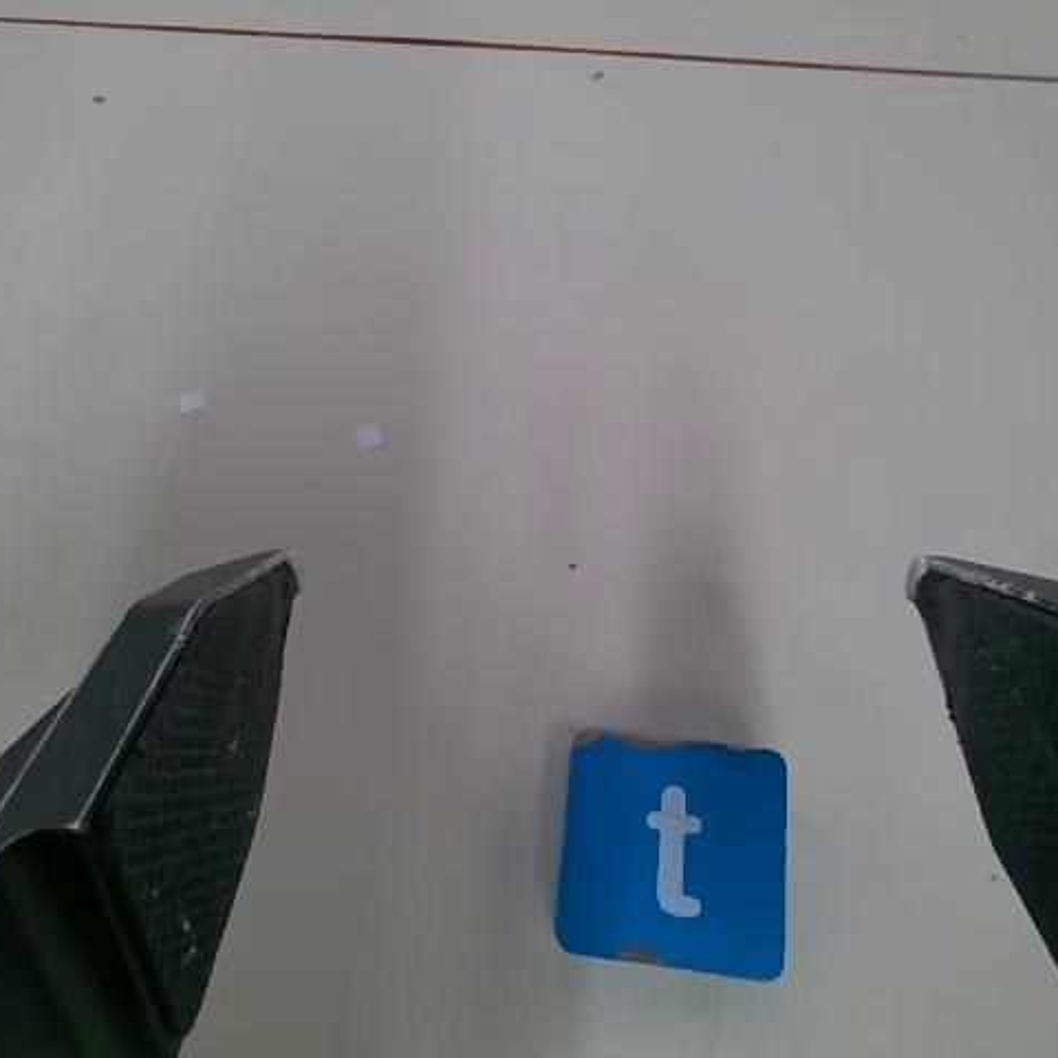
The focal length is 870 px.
[request] Judging by the image, how wide do you think the small blue square is? Tell me briefly.
[reply] 2.9 centimetres or so.
[request] Quick one: depth of the small blue square? Tell me briefly.
[reply] Approximately 11.5 centimetres.
